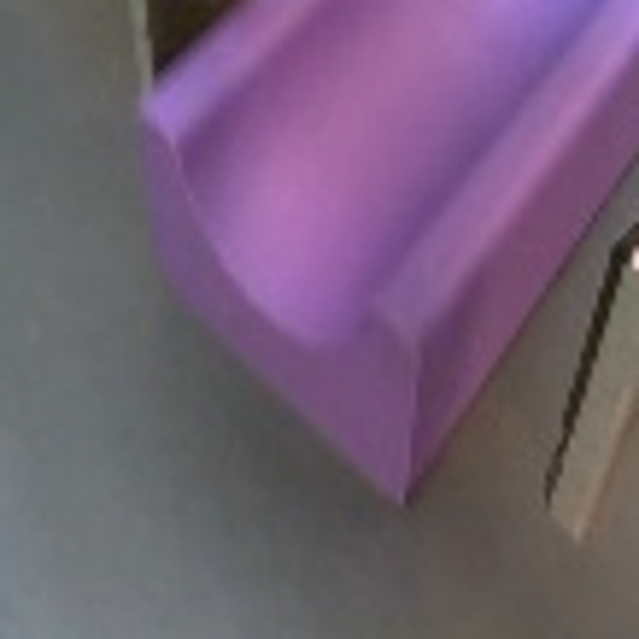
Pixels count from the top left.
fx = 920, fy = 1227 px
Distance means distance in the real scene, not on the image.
the spot at column 114, row 618–the spot at column 102, row 243 distance: 0.062 m
closest between the spot at column 114, row 618 and the spot at column 143, row 266: The spot at column 114, row 618
the spot at column 395, row 126 camera range: 0.169 m
the spot at column 260, row 32 depth (from camera): 0.162 m
the spot at column 260, row 32 distance from the spot at column 454, row 43: 0.040 m
the spot at column 342, row 38 z-depth: 0.173 m
d(the spot at column 342, row 38, the spot at column 143, row 266): 0.051 m
